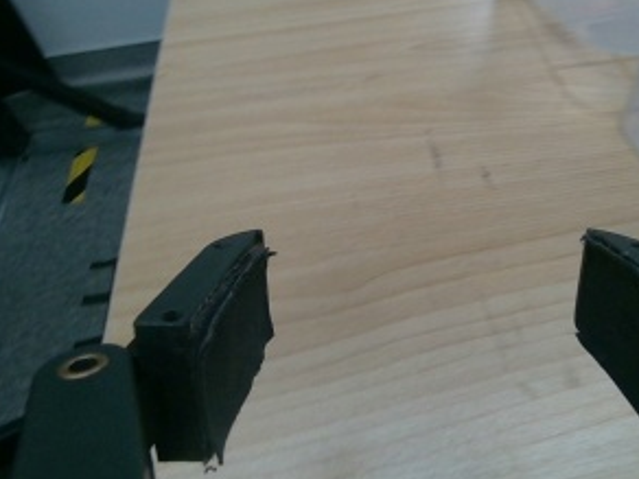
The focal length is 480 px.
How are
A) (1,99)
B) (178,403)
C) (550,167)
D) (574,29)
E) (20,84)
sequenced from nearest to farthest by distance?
(178,403)
(550,167)
(574,29)
(20,84)
(1,99)

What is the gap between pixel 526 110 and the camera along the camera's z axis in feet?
0.793

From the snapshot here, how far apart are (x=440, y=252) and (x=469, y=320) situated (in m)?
0.033

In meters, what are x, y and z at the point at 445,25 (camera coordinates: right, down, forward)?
(0.084, -0.143, 0.306)

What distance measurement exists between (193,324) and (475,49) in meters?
0.275

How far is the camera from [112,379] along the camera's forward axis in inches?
2.55

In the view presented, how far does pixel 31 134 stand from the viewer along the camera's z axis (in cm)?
136.7

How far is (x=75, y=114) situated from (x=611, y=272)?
60.73 inches

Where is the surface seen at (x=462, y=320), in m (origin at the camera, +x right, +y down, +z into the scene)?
(0.054, 0.030, 0.174)

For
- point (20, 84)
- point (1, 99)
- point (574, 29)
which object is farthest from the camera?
point (1, 99)

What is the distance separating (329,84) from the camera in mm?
279

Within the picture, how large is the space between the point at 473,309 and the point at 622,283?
0.097 m

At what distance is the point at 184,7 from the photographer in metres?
0.359

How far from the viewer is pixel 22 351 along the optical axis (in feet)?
3.107

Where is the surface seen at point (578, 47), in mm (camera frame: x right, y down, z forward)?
(159, -118, 272)

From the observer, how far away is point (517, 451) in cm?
14.3

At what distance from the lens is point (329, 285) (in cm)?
19.3

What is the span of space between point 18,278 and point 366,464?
111.0 centimetres

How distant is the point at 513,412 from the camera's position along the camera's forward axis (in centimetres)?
15.0

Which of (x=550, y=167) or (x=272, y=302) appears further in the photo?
(x=550, y=167)

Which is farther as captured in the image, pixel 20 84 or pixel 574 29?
pixel 20 84

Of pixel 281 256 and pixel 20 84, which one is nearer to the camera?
pixel 281 256

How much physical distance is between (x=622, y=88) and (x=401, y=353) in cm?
20.0
